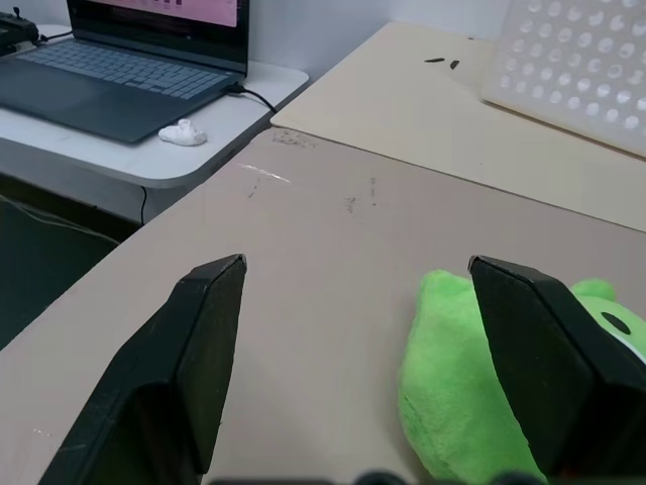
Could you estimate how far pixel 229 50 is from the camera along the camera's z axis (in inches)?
22.39

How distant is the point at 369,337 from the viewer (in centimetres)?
16.7

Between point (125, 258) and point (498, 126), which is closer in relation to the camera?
point (125, 258)

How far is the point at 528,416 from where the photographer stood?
7.6 centimetres

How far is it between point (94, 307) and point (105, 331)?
1.4cm

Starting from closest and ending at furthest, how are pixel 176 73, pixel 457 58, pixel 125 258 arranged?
pixel 125 258 < pixel 457 58 < pixel 176 73

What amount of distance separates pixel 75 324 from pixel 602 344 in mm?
169

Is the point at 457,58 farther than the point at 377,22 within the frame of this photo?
No

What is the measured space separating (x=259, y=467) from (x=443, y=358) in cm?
6.7

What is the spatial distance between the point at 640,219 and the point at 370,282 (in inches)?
7.89

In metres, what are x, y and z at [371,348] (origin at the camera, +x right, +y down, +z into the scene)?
(0.020, 0.042, 0.163)

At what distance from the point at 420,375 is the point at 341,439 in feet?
0.127

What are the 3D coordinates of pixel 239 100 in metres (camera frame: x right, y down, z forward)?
(-0.111, -0.194, 0.535)

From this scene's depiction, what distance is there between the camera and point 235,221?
0.214 metres

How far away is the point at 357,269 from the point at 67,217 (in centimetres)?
113.5

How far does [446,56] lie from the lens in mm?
478

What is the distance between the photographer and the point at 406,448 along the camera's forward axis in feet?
0.441

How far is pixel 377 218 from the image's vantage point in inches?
9.10

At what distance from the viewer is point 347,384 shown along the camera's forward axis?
14.9 cm

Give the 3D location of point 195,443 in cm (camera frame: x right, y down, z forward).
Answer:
(-2.2, 3.4, 6.8)

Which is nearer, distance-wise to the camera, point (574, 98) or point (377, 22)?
point (574, 98)

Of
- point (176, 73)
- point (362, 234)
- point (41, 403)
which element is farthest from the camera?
point (176, 73)

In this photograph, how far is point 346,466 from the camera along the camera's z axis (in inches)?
5.01
